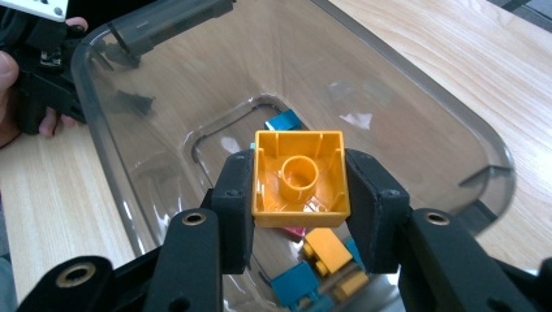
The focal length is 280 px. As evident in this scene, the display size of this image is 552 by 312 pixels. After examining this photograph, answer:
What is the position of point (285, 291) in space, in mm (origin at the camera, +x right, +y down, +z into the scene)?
(8, 98, 204)

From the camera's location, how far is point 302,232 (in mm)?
231

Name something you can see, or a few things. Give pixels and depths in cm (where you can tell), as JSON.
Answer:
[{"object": "clear bin", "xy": [417, 83]}, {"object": "yellow brick", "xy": [300, 178], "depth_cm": 11.6}]

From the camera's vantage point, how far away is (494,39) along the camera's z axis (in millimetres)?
324

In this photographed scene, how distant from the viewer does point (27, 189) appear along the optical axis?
29.3 centimetres

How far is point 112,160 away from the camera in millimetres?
141

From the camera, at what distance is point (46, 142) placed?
0.32 m

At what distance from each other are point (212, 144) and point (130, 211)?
0.555 feet

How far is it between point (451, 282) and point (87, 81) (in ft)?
0.66

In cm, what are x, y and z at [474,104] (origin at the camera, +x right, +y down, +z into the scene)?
(20.3, -5.2, 28.6)

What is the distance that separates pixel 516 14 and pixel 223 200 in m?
0.44

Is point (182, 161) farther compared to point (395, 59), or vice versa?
point (182, 161)

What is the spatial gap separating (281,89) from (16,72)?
0.23 meters

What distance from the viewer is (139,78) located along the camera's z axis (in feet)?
0.76

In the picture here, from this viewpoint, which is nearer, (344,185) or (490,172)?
(344,185)

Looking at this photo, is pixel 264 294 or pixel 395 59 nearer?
pixel 395 59

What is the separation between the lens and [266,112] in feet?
1.00

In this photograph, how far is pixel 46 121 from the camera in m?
0.31
